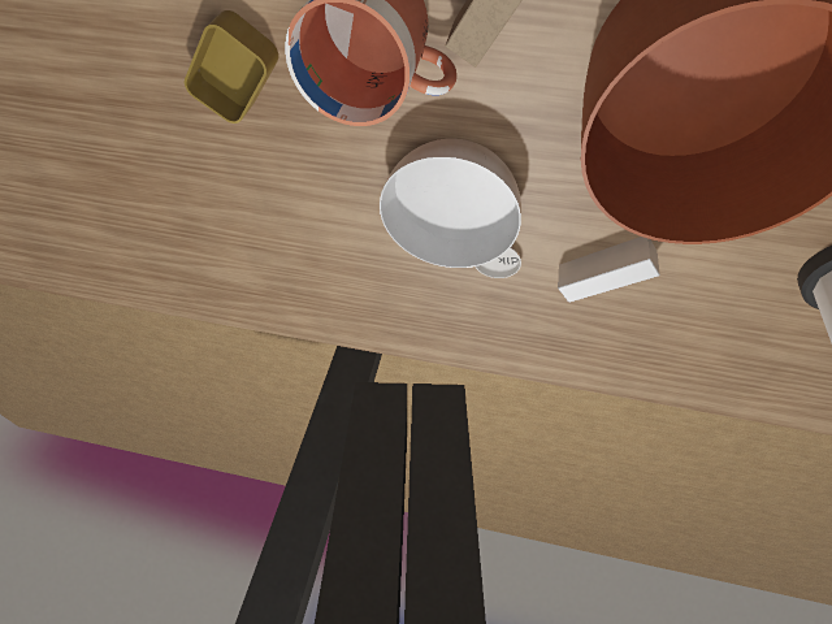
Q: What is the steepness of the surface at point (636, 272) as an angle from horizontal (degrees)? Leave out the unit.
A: 1
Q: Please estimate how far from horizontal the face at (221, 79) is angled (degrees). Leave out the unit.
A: 0
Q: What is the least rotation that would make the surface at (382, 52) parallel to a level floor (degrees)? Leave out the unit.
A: 0
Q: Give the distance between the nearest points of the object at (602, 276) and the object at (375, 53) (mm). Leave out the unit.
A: 247
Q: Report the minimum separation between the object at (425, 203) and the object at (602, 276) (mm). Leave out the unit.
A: 80
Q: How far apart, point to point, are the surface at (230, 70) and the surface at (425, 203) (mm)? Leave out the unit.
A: 218
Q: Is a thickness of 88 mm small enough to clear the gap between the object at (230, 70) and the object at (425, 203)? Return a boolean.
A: True
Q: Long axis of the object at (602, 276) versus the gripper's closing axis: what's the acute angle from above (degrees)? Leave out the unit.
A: 40
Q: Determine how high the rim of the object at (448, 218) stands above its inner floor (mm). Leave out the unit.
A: 36
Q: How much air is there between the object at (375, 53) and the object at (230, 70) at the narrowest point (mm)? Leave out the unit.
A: 50
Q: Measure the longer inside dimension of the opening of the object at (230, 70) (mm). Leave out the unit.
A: 76
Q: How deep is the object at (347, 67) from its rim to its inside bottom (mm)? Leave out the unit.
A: 74
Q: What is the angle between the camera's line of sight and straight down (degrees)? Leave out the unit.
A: 53
